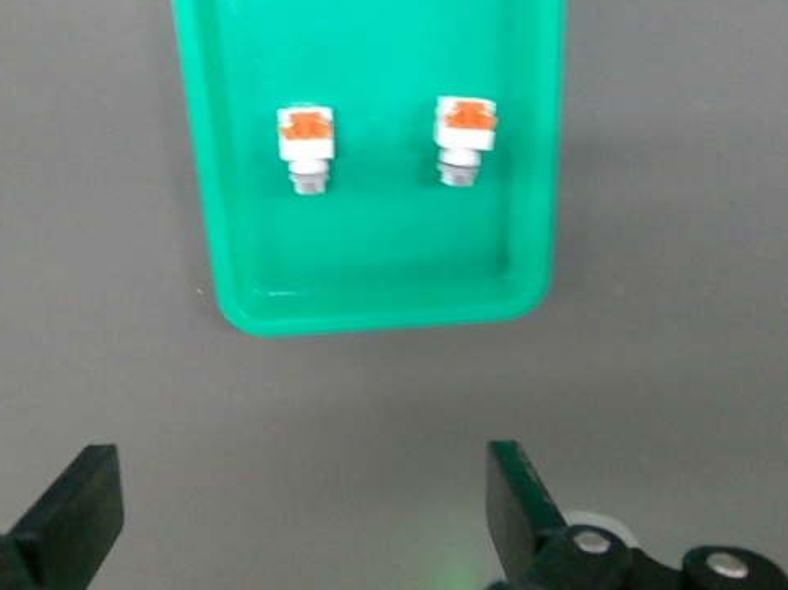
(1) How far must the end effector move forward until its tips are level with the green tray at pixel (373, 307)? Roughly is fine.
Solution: 348 millimetres
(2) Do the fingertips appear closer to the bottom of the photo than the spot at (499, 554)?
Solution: No
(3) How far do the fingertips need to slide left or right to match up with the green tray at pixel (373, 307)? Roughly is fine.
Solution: Right: 33 millimetres
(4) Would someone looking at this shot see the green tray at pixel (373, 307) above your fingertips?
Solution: Yes
